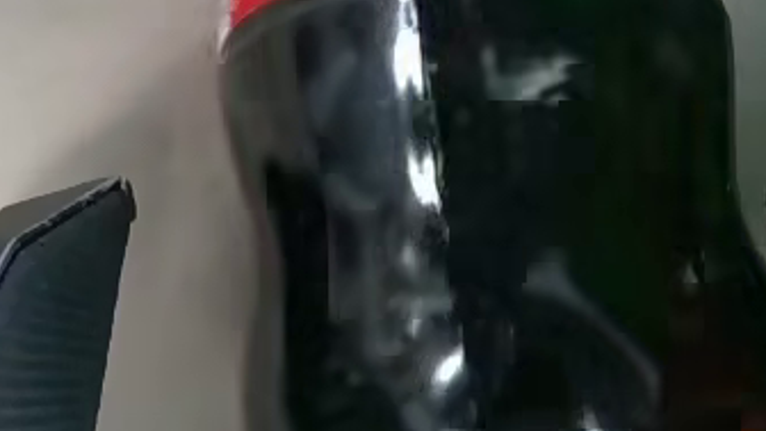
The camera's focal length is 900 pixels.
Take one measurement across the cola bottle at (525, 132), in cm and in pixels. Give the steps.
True span ≈ 5.0 cm
Endpoints: (233, 156), (733, 116)
Span in pixels = √((733 − 233)² + (156 − 116)²) = 502 px
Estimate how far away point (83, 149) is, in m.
0.112
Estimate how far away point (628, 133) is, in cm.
8.0
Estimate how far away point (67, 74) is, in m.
0.116
